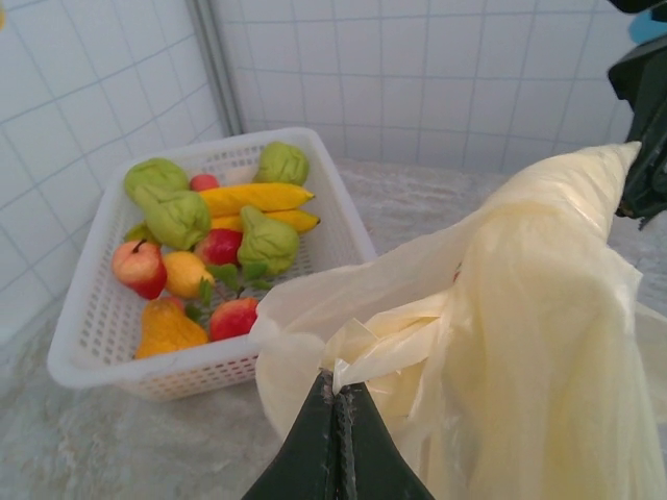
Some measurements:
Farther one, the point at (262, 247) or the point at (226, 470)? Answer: The point at (262, 247).
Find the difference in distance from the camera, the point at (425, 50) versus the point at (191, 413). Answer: 244 mm.
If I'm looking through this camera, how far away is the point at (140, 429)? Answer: 364 mm.
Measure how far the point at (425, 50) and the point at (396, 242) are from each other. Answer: 314 mm.
